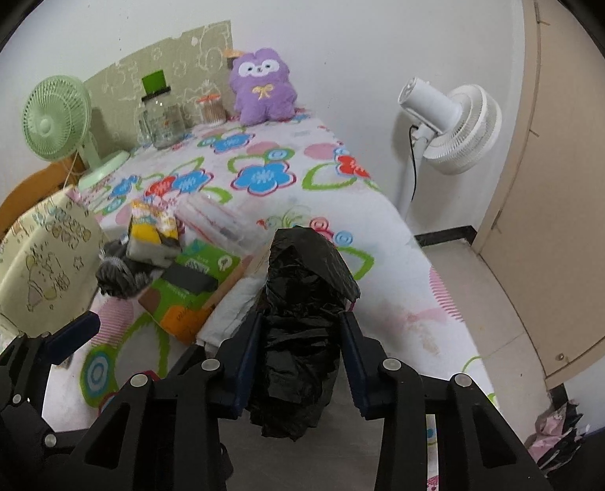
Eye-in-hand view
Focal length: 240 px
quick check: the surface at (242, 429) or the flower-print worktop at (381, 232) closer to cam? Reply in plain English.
The surface at (242, 429), I think.
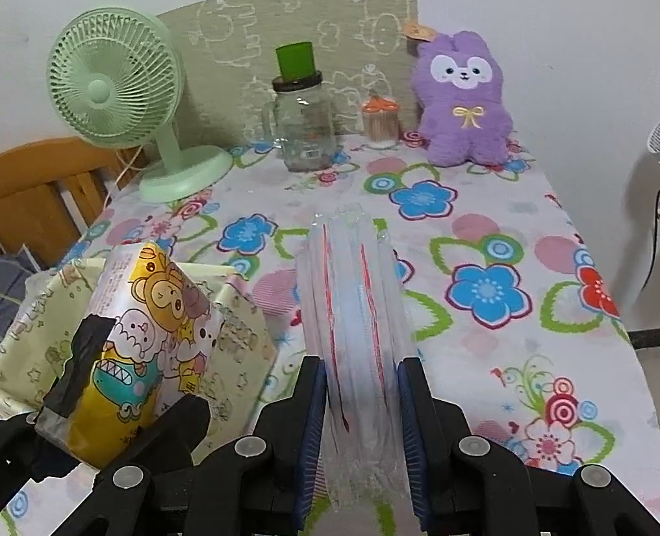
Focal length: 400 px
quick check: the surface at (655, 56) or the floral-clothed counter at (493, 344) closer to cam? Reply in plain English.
The floral-clothed counter at (493, 344), I think.
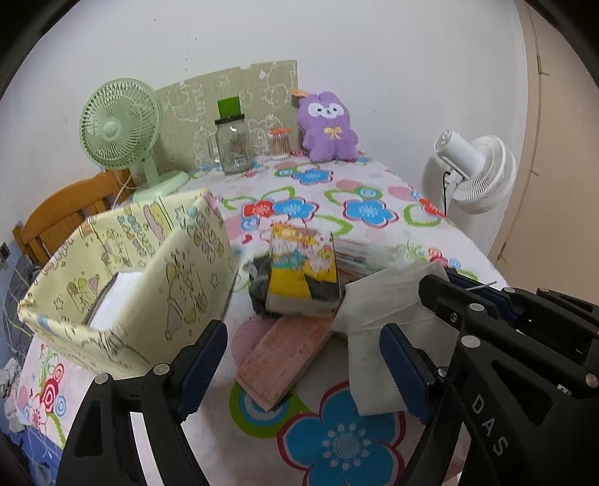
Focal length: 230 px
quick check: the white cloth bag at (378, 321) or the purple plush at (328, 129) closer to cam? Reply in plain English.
The white cloth bag, I think.
